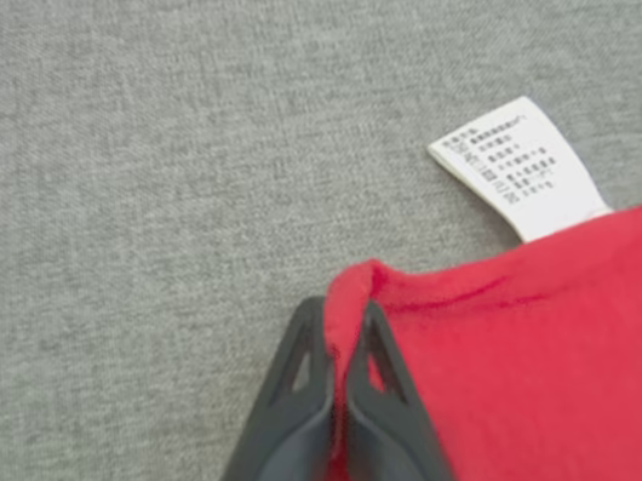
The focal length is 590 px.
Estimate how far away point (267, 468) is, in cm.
7.0
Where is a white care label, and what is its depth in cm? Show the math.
Pixel: (521, 170)
Edge pixels: (477, 118), (558, 230)
Size in pixels = √((558 − 477)² + (230 − 118)²) = 138 px
True size ≈ 2.9 cm
Depth = focal length × true size ÷ size in pixels = 590 × 2.9 ÷ 138 = 12.4 cm
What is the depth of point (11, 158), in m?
0.12
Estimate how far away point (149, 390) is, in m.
0.10
